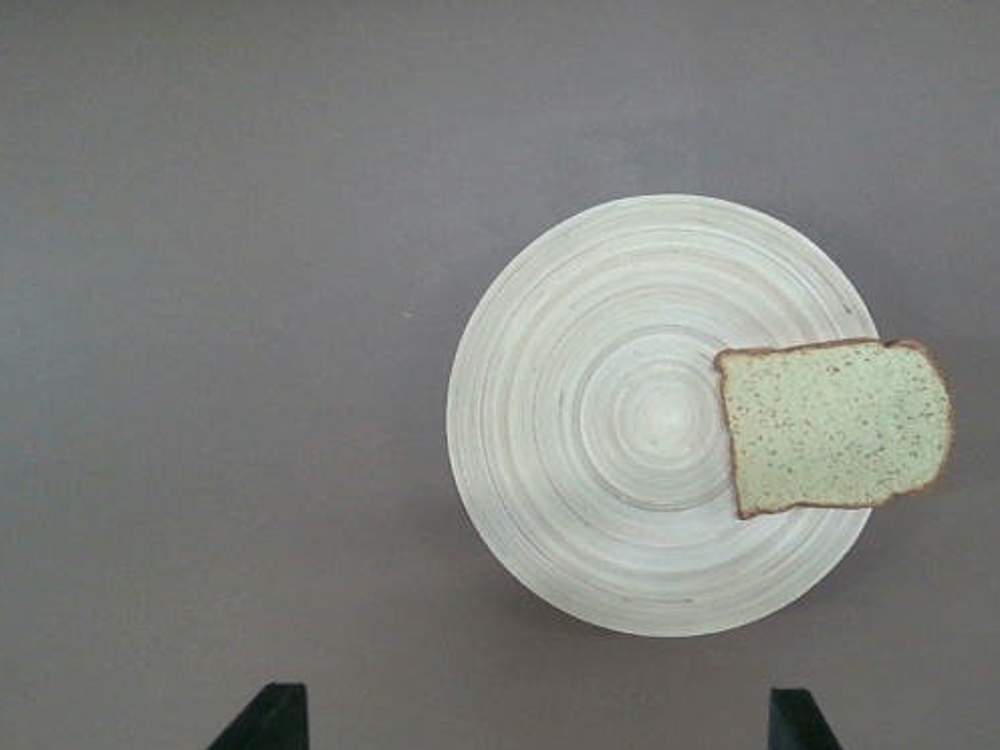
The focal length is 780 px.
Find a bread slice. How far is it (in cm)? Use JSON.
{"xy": [837, 424], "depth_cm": 50.1}
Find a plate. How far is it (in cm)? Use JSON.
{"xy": [587, 438], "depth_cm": 55.1}
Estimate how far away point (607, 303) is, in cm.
53.3
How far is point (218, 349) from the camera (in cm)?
55.9
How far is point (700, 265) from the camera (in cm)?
52.0
